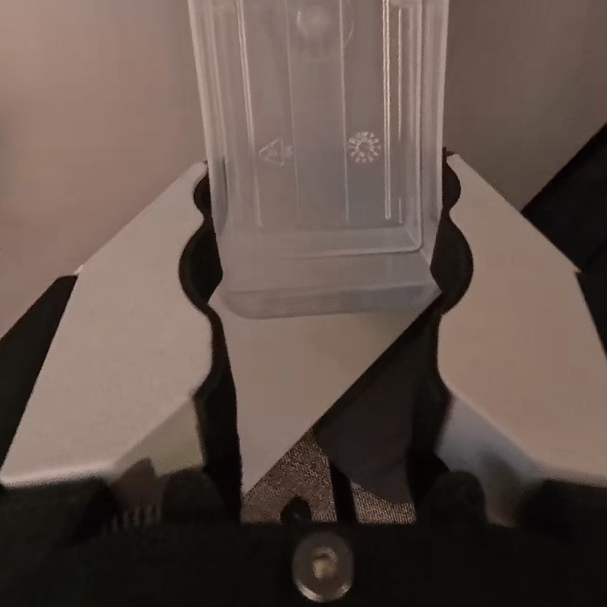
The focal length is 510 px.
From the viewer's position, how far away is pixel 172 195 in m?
0.112

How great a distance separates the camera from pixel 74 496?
0.214 feet

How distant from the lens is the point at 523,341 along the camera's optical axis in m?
0.079

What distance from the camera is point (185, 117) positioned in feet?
0.641

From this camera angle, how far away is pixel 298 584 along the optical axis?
0.055m

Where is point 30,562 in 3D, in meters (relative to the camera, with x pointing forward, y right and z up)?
(0.060, -0.028, -0.025)

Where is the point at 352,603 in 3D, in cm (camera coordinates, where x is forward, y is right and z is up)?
(5.3, 0.5, -2.6)

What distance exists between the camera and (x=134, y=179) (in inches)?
8.17

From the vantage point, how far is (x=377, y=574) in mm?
54

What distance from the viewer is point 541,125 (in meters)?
0.206

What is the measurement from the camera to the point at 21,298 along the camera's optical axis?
232 mm
